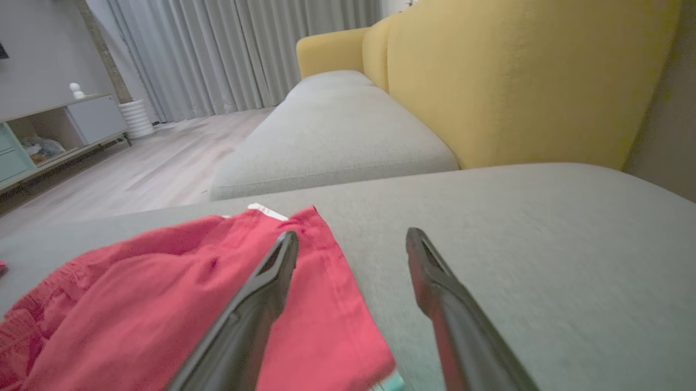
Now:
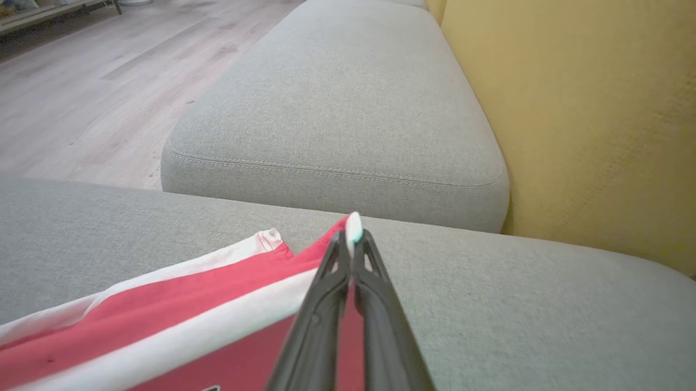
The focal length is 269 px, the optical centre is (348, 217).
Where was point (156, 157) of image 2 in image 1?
hidden
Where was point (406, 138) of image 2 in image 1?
[375, 143]
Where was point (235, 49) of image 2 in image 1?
[232, 149]
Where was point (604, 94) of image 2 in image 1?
[478, 79]
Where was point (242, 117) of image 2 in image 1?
[263, 157]
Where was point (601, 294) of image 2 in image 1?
[507, 170]
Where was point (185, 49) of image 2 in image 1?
[191, 158]
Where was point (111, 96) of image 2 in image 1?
[137, 201]
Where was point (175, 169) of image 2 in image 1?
[223, 197]
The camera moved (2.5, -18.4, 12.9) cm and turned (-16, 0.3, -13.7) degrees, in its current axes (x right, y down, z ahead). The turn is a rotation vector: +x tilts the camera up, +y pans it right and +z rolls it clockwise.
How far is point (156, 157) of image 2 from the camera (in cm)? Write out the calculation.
Match in image 1: hidden, so can't triangulate
Depth by eye ≈ 90.5 cm
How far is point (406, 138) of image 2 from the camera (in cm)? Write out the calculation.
Match in image 1: (375, 143)
Lens distortion: small
With the camera's turn undone = (375, 143) rotated by (16, -0.3, 13.7) degrees = (405, 64)
Disparity in y = 64 − 138 = -74 px
Pixels from centre = 64 − 217 = -153 px
Depth = (focal length × move down − pixels from centre × move ahead) ÷ disparity = (269 × (-18.4) − (-153) × 12.9) ÷ (-74) = (-4949.6 − (-1973.7)) ÷ (-74) = -2975.9 ÷ (-74) = 40.2 cm
